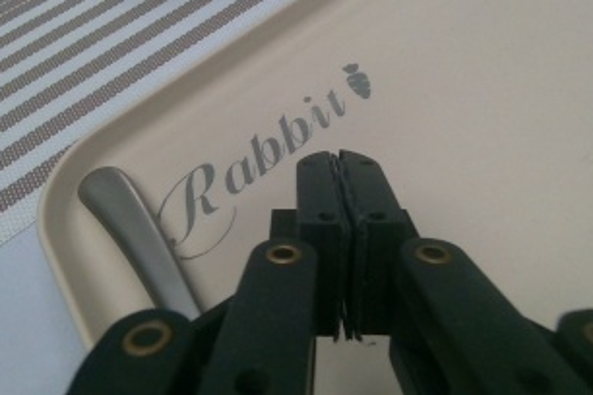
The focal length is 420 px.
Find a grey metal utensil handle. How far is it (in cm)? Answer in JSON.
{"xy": [109, 196], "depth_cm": 15.1}
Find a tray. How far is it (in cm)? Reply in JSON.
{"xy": [466, 62], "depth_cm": 16.2}
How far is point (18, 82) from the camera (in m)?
0.210
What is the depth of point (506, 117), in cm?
14.5
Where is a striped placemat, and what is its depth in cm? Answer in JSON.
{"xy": [47, 39], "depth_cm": 22.7}
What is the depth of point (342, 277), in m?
0.076
